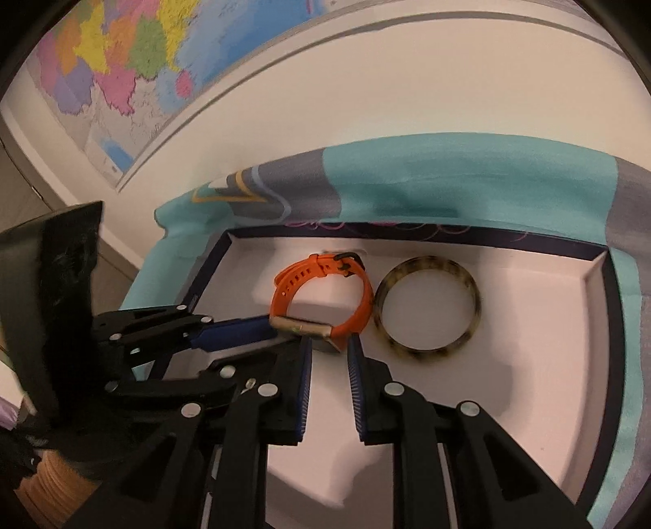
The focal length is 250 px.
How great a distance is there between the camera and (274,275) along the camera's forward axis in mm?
200

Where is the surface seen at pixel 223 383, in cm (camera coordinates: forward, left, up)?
(9.7, 4.5, -4.5)

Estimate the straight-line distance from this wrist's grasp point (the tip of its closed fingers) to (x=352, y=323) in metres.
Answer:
0.019

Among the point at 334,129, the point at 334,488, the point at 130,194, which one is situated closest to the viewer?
the point at 334,488

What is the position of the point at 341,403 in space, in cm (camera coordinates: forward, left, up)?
(12.6, -0.8, -6.7)

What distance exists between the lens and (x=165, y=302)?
27.4 centimetres

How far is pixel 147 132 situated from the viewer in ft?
0.809

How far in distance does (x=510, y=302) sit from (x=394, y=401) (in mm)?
92

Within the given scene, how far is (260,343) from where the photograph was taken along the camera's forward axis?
16.9cm

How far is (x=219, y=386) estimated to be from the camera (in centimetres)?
9.4

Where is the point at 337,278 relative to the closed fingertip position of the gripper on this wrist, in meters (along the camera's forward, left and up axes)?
(0.042, -0.006, 0.039)

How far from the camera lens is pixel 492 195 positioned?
0.149 meters

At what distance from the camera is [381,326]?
0.132m

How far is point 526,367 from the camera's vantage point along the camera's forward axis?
9.1 centimetres

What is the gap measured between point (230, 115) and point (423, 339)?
0.261m

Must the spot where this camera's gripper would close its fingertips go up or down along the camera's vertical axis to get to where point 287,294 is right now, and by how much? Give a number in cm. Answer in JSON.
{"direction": "up", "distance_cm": 2.7}

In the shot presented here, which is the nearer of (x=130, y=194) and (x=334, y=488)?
(x=334, y=488)

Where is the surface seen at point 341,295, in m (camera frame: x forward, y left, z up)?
(0.162, -0.010, -0.009)

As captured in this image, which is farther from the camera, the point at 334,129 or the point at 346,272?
the point at 334,129

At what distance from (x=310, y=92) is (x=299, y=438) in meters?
0.222

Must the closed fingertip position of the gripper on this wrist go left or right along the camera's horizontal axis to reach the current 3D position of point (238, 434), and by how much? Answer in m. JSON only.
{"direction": "left", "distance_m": 0.025}

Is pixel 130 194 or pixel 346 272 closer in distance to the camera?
pixel 346 272

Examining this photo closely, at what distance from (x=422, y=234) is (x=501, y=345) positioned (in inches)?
2.99

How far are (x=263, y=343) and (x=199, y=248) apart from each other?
0.202 meters

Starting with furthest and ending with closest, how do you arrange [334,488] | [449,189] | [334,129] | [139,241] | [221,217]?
1. [139,241]
2. [221,217]
3. [334,129]
4. [449,189]
5. [334,488]

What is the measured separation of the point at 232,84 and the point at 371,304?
0.744 feet

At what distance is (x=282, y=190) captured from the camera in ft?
0.813
